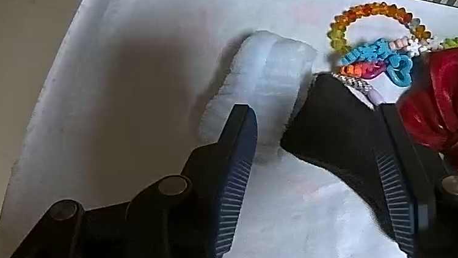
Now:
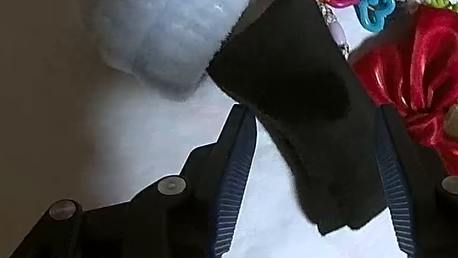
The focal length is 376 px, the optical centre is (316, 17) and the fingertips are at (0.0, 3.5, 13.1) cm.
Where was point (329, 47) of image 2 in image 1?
[358, 107]
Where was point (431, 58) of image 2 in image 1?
[453, 89]
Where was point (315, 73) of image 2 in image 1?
[357, 127]
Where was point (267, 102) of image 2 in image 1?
[332, 157]
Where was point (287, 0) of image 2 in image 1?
[319, 85]
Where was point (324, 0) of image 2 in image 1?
[357, 77]
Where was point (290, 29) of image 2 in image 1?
[327, 103]
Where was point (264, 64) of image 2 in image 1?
[319, 131]
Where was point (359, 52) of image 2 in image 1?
[398, 104]
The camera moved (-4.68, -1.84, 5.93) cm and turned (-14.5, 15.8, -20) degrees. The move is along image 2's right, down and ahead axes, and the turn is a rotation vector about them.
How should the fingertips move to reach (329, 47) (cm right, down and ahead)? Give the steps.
Match in image 1: (358, 107)
Lens distortion: small
With the camera's turn undone = (358, 107) rotated by (14.5, -15.8, 20) degrees = (239, 3)
Disparity in x = 239 - 329 = -90 px
Pixels from centre = 239 - 316 = -77 px
Depth = (focal length · move right - pixels from centre · move ahead) / disparity = (376 · (-4.68) - (-77) · 5.93) / (-90) = (-1759.68 - (-456.61)) / (-90) = -1303.07 / (-90) = 14.5 cm
Right of the camera = (x - centre x) · depth / focal length = (329 - 316) · 14.5 / 376 = 0.5 cm
Down from the camera = (y - centre y) · depth / focal length = (47 - 17) · 14.5 / 376 = 1.2 cm
Offset = (right, down, depth) - fingertips = (0.5, 1.2, 14.5) - (0.0, 3.5, 13.1) = (0.5, -2.3, 1.4) cm
Between the fingers? no
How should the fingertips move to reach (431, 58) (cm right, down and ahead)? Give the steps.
Match in image 1: (453, 89)
Lens distortion: large, but it mostly cancels out here
With the camera's turn undone = (453, 89) rotated by (14.5, -15.8, 20) degrees = (329, 15)
Disparity in x = 329 - 431 = -102 px
Pixels from centre = 329 - 316 = 13 px
Depth = (focal length · move right - pixels from centre · move ahead) / disparity = (376 · (-4.68) - 13 · 5.93) / (-102) = (-1759.68 - 77.09) / (-102) = -1836.77 / (-102) = 18.0 cm
Right of the camera ≈ 5.7 cm
Down from the camera ≈ 2.0 cm
Offset = (right, down, depth) - fingertips = (5.7, 2.0, 18.0) - (0.0, 3.5, 13.1) = (5.7, -1.5, 4.9) cm
Between the fingers? no
